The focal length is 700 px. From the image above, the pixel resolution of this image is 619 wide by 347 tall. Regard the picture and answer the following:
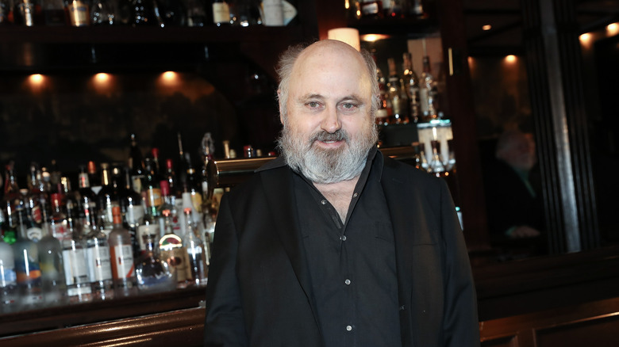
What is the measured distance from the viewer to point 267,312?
1.36m

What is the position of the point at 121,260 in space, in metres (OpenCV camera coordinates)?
(-0.63, 0.29, 2.35)

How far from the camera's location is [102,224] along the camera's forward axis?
2.60 m

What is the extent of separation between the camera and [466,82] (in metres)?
2.86

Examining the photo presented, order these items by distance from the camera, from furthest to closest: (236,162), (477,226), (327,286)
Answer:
(477,226), (236,162), (327,286)

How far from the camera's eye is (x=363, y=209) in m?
1.46

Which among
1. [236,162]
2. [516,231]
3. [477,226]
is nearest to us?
[236,162]

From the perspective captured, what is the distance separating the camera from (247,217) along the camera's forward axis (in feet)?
4.74

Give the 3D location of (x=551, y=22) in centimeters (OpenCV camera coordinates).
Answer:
(102, -64, 295)

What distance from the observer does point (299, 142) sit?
150 centimetres

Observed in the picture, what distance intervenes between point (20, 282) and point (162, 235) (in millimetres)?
499

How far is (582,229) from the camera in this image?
2932 millimetres

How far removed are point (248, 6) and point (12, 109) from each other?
1046 mm

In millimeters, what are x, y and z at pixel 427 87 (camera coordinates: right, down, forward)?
(497, -363, 2953)

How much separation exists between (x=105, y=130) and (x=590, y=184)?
6.73ft

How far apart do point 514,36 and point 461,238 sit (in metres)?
5.25

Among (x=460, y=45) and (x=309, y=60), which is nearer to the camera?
(x=309, y=60)

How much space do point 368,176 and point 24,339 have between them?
86 centimetres

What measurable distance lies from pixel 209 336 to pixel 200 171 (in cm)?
170

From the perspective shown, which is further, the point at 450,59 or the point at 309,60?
the point at 450,59

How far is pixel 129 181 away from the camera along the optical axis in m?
2.87

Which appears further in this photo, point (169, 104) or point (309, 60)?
point (169, 104)

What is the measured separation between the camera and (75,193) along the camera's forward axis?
2.74m
